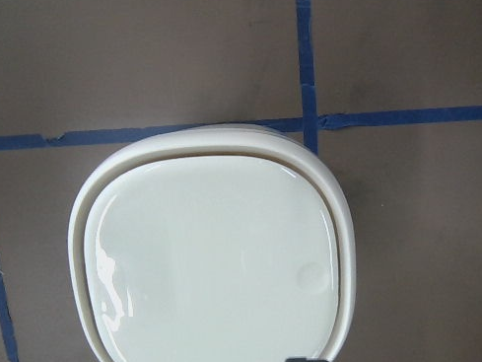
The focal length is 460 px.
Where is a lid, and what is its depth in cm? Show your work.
Position in the image: (213, 246)
Opposite edges: (72, 278), (353, 250)
Size in the image = √((353 - 72)² + (278 - 250)²) = 282 px
True size ≈ 12.9 cm
Distance from the camera = focal length × true size / size in the image = 460 × 12.9 / 282 = 21.0 cm
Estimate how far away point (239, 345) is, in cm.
21.6
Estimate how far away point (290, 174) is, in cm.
19.6
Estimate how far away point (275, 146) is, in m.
0.19
